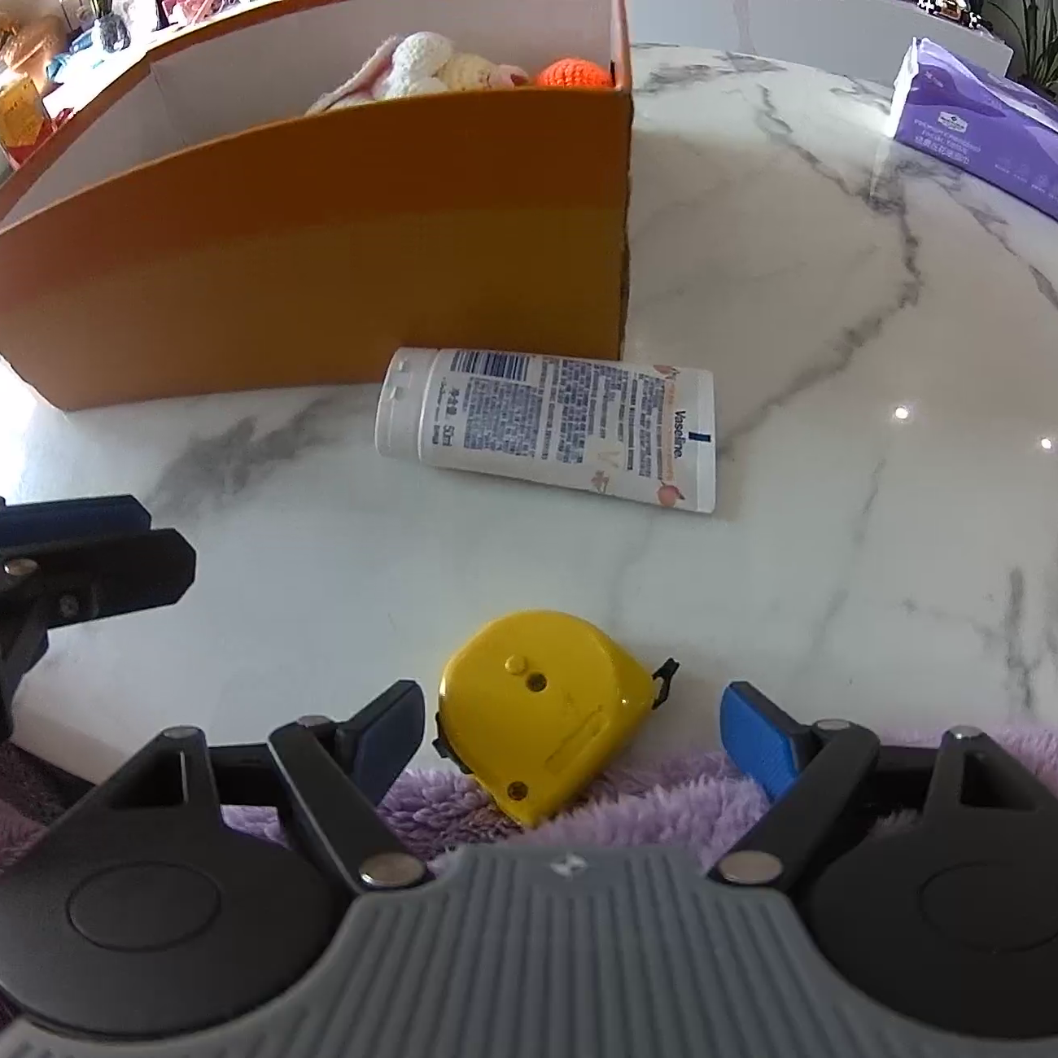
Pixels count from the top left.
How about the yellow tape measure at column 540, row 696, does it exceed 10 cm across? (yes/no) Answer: No.
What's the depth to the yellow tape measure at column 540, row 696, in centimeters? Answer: 15.1
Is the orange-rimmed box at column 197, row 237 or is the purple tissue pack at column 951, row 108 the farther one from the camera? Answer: purple tissue pack
